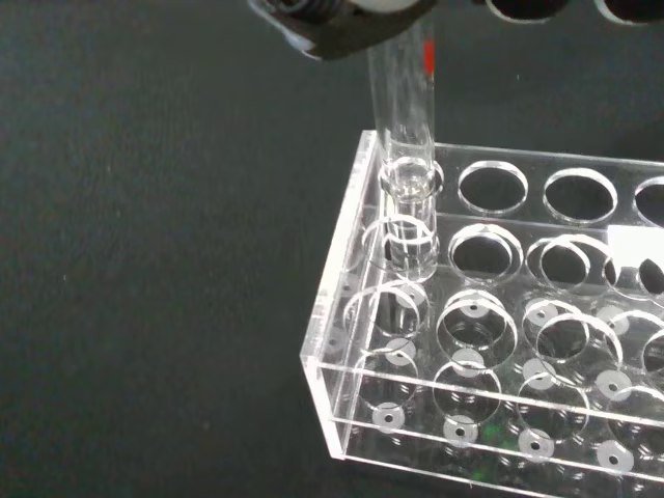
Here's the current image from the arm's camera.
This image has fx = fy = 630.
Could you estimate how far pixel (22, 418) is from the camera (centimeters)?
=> 23.4 cm
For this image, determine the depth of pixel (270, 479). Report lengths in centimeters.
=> 21.4 cm
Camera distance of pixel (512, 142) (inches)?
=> 11.5 in
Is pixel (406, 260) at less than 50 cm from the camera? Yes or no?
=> Yes
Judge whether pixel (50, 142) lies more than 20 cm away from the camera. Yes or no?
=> Yes
